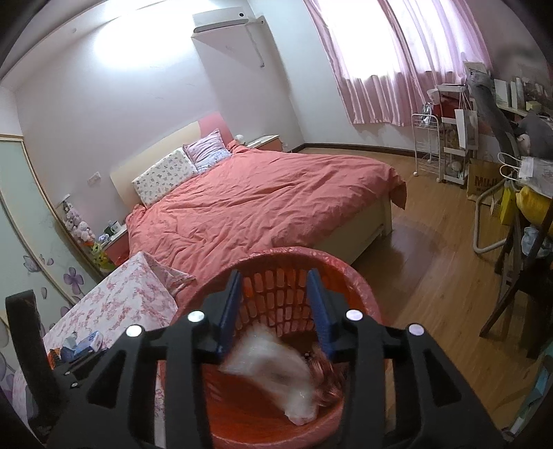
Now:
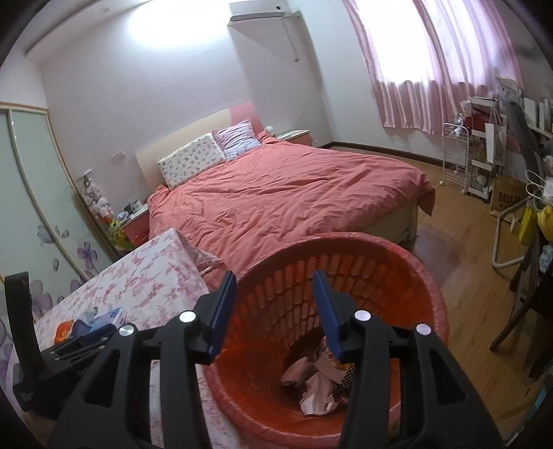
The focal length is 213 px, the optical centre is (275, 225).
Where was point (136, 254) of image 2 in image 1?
[110, 280]
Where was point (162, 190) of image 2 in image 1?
[138, 209]
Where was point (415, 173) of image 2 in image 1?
[383, 169]
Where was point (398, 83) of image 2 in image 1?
[364, 79]
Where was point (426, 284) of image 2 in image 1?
[362, 298]
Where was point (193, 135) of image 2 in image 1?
[165, 151]
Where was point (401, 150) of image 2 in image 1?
[372, 145]
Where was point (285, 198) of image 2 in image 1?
[253, 208]
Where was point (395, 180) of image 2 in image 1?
[362, 178]
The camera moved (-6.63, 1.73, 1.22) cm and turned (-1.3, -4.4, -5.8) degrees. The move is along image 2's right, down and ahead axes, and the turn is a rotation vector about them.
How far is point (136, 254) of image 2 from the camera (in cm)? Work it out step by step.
Same point in image 1: (110, 280)
Lens distortion: too large to triangulate
Depth by eye ≈ 45.0 cm
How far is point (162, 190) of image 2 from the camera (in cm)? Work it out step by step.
Same point in image 1: (138, 209)
Lens distortion: too large to triangulate
Depth by eye ≈ 190.8 cm
